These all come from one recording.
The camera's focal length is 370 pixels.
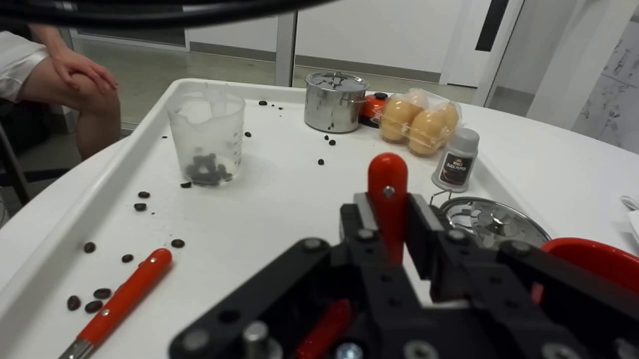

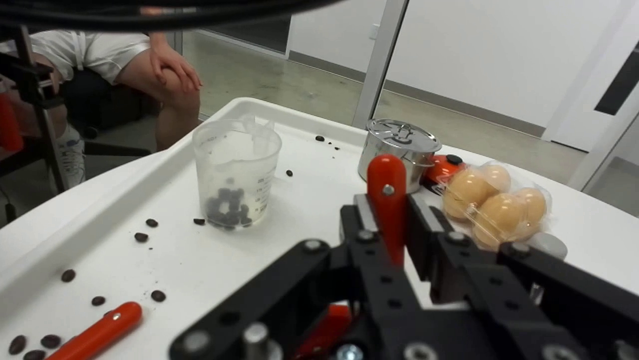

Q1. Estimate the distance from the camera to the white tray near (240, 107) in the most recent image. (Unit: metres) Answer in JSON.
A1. {"value_m": 0.553}

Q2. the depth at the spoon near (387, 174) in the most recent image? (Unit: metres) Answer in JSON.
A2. {"value_m": 0.164}

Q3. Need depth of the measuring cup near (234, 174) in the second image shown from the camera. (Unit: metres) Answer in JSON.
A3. {"value_m": 0.318}

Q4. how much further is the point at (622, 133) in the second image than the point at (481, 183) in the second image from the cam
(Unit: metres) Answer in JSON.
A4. {"value_m": 0.803}

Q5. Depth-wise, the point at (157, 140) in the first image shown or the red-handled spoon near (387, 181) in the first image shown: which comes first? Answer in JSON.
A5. {"value": "red-handled spoon near (387, 181) in the first image shown"}

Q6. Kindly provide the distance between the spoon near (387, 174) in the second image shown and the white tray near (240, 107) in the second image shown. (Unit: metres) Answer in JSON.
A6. {"value_m": 0.430}

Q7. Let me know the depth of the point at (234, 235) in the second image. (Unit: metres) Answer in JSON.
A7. {"value_m": 0.350}

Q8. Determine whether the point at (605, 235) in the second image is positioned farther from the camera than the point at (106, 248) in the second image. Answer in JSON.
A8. {"value": true}

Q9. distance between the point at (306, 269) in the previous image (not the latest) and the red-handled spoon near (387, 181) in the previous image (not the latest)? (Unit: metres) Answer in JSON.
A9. {"value_m": 0.070}

